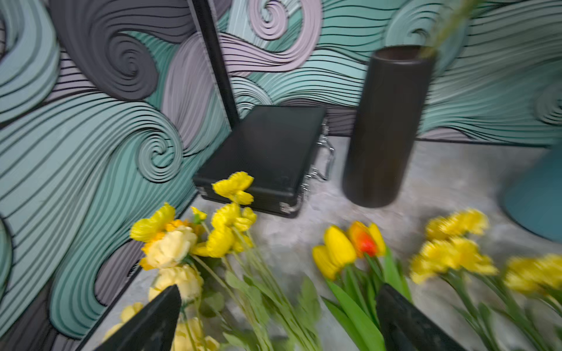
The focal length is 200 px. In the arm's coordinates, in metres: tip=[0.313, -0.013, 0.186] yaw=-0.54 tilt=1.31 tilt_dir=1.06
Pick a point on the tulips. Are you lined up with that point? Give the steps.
Tulips: at (340, 252)
Going straight down, the gripper lands: below the picture
Offset right in the picture ≈ 0.061 m
Offset up in the picture ≈ 0.085 m
Picture right, in the arm's axes = (cos(yaw), sin(yaw)) = (cos(-0.54), sin(-0.54)) = (0.858, -0.514)
Picture up, in the arm's axes = (-sin(yaw), cos(yaw)) = (0.514, 0.858)
Move = offset right × picture right + offset up × picture up = 0.061 × (0.858, -0.514) + 0.085 × (0.514, 0.858) = (0.096, 0.042) m
Target = tip + move = (0.313, -0.013) + (0.096, 0.042) = (0.409, 0.029) m
Length of the move = √(0.096² + 0.042²) = 0.105 m
Lined up (within 0.02 m)? 0.105 ≥ 0.02, so no
